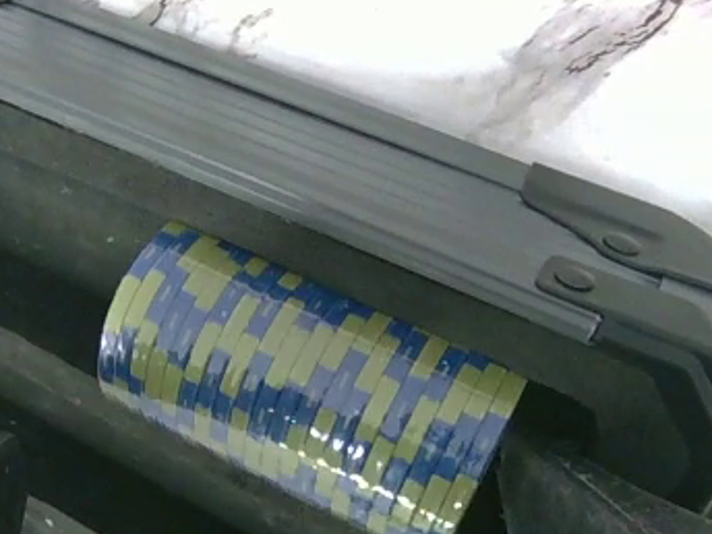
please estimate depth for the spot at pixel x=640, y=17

14.6 cm

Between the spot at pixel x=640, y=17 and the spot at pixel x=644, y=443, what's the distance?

7.3 cm

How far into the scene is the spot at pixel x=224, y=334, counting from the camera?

13.0 cm

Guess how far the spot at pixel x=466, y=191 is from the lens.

14.0 cm

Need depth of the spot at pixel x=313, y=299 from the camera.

13.1 cm

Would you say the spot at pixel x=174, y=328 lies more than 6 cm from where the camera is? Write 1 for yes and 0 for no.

1

